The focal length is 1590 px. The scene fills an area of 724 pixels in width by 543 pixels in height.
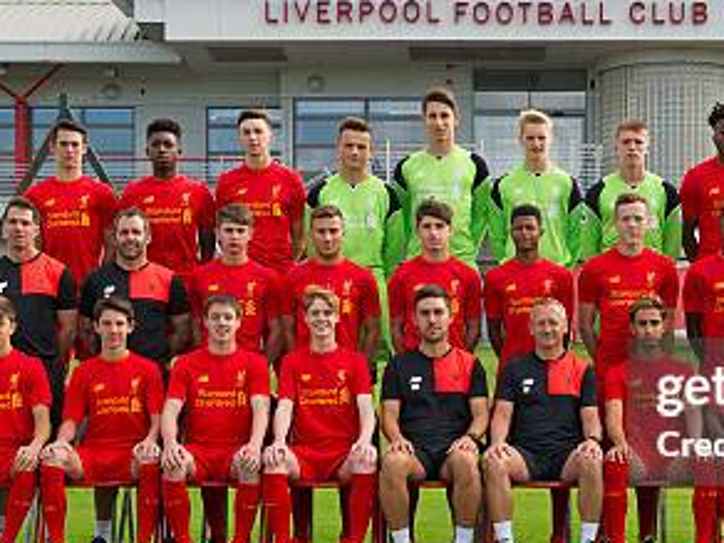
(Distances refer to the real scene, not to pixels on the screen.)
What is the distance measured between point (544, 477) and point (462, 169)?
2.05 m

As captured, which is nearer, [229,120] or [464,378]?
[464,378]

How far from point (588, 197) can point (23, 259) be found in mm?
3251

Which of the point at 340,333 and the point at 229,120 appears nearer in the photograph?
the point at 340,333

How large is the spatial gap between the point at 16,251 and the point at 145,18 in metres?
19.7

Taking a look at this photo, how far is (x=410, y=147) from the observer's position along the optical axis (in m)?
29.4

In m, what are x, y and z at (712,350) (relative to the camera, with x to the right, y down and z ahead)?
(1.85, 0.42, 8.32)

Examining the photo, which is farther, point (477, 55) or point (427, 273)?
point (477, 55)

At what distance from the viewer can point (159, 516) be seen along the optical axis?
8.41 meters

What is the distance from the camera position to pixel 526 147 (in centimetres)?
897

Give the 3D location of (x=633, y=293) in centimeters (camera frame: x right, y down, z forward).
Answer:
(147, 12, 854)

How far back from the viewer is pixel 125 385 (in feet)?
27.6

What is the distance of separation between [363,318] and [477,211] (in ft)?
3.81

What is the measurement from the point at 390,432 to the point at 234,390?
2.81 feet

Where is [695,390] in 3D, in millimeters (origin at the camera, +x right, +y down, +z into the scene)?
(1732, 620, 8196)

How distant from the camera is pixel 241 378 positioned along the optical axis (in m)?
8.35

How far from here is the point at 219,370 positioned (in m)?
8.35

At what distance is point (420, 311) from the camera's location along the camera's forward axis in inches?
319

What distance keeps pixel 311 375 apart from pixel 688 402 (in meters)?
1.96

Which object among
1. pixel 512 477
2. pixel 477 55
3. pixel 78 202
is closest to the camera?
pixel 512 477

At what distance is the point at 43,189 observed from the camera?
31.6 ft

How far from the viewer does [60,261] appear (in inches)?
367

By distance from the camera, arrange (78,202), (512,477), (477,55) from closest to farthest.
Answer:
(512,477) → (78,202) → (477,55)
